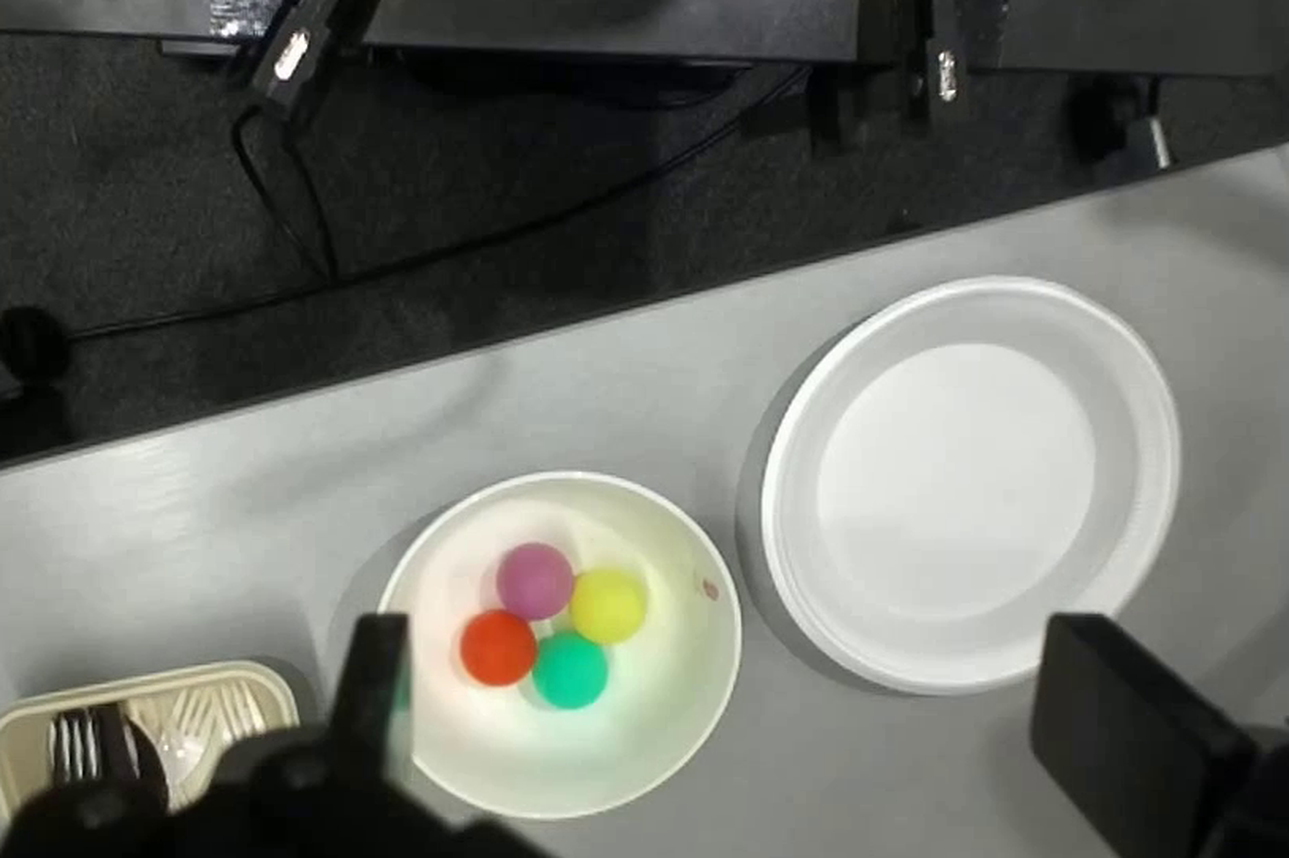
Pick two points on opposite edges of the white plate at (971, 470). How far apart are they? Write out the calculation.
Real size ~ 22.2 cm
Edge pixels: (787, 611), (1149, 351)
Apparent size = sqrt((1149 - 787)**2 + (611 - 351)**2) = 446 px
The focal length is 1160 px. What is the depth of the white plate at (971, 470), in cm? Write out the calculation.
Depth = focal length * real size / apparent size = 1160 * 22.2 / 446 = 57.7 cm
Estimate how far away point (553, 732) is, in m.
0.624
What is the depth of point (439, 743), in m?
0.587
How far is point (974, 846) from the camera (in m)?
0.686
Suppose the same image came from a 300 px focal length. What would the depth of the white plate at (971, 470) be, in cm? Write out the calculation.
Depth = focal length * real size / apparent size = 300 * 22.2 / 446 = 14.9 cm
